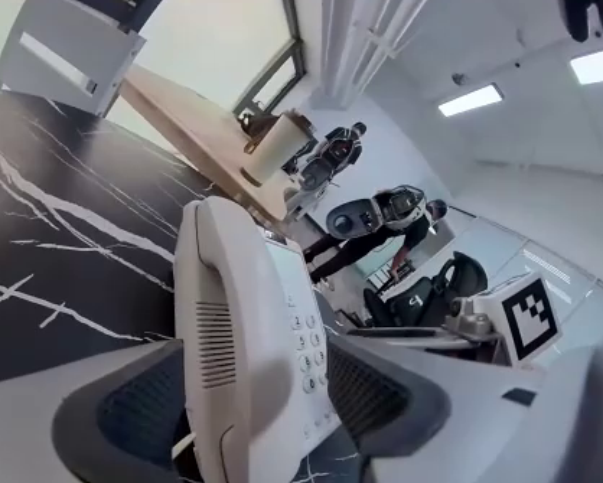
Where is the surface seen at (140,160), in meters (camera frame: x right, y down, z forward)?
(-0.229, -0.119, 0.250)

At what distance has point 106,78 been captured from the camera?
21.8 cm

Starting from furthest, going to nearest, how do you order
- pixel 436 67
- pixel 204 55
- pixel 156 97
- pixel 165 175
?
pixel 436 67, pixel 204 55, pixel 156 97, pixel 165 175

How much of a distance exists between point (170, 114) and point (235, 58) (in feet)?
5.294

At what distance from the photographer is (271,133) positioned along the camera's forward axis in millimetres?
439

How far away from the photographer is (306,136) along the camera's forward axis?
1.445 ft

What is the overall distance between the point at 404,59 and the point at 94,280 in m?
4.497

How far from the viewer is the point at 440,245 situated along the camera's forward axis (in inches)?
143.18

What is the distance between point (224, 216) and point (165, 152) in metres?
0.299

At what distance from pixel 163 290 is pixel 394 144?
4420 millimetres

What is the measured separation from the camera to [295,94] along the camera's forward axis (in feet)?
9.491

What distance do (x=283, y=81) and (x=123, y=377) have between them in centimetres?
335.2

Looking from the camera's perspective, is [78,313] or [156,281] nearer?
[78,313]

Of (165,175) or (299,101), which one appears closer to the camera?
(165,175)

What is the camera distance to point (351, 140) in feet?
8.479

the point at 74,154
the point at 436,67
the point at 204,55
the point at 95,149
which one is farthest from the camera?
the point at 436,67

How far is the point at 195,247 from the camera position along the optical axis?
13.5 centimetres

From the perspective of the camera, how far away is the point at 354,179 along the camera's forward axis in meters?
4.002

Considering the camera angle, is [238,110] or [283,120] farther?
[238,110]

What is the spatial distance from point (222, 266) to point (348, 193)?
4190 mm

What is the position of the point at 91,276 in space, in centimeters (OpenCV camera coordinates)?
(-14.9, 2.7, 11.3)

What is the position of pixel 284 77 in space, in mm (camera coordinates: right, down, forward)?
(-145, -2177, 2467)

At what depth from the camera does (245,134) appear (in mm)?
985
